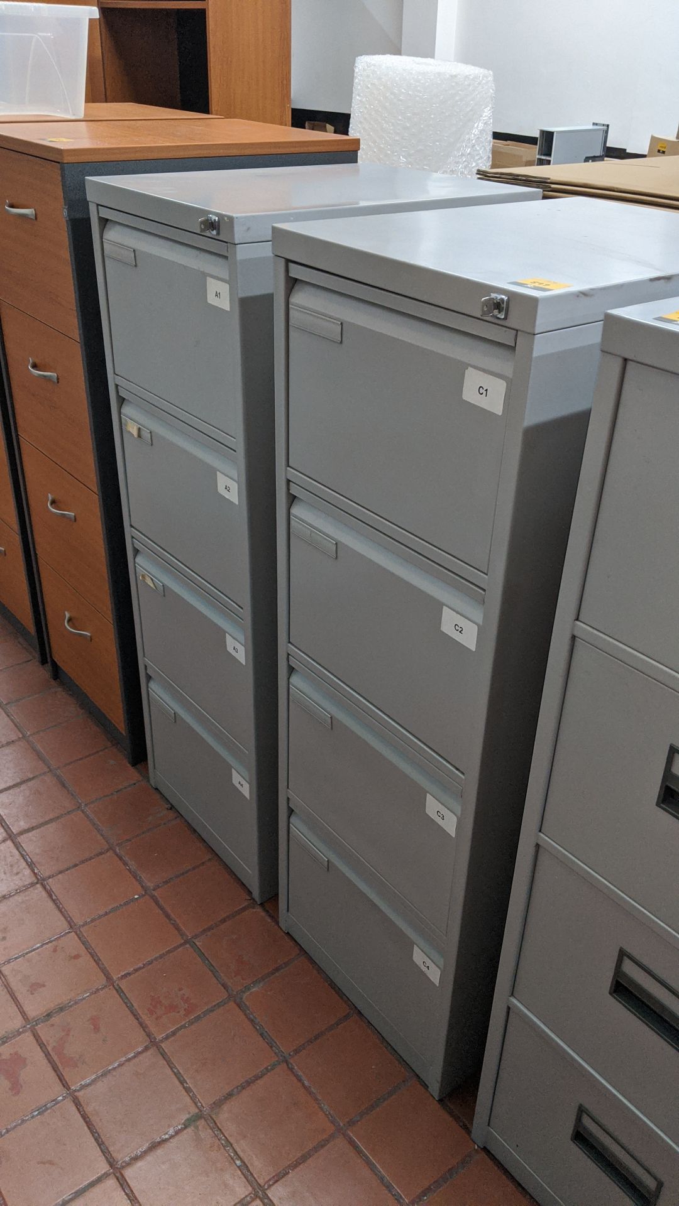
(1) What is the length of the grey metal filing cabinet @ column 214, row 466 at its widest or tallest, whichever is longer? Give it in meters. Number only.
Solution: 1.33
(2) distance camera the grey metal filing cabinet @ column 214, row 466
Give it in meters. Number only.
Solution: 2.34
(3) Please report the distance between the lens and the filing cabinet drawer @ column 398, row 418. Give it in meters. Number only.
Solution: 1.92
(4) How long is the filing cabinet drawer @ column 398, row 418, measured along its longest visible side? Give it in meters. Number only.
Solution: 0.48
